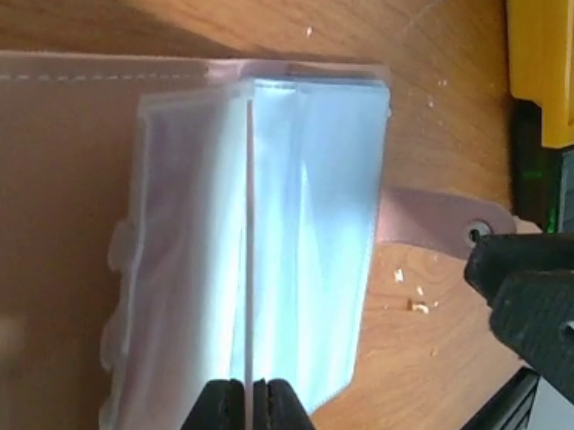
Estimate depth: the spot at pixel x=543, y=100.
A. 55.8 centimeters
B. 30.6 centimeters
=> B
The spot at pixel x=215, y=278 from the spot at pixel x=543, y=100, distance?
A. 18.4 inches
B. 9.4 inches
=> B
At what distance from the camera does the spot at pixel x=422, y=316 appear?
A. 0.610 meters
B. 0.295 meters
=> B
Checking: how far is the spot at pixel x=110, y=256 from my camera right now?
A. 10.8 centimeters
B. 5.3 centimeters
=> A
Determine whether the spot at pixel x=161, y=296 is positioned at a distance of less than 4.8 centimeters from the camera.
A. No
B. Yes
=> A
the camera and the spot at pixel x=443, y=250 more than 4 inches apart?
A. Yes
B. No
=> A
